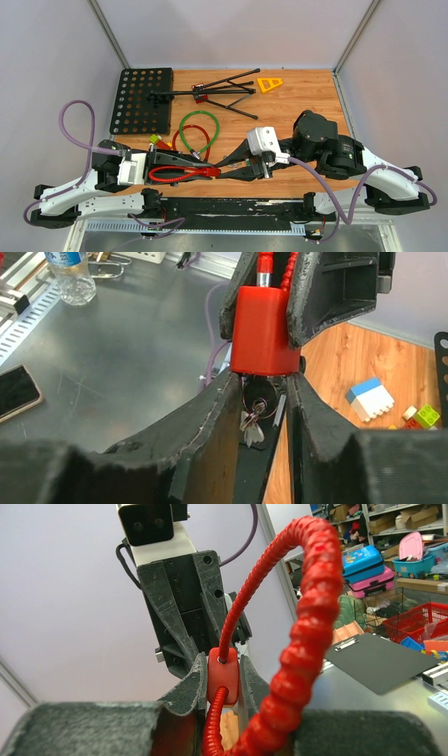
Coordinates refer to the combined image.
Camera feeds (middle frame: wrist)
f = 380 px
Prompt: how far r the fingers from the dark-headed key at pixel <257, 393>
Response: 12 millimeters.

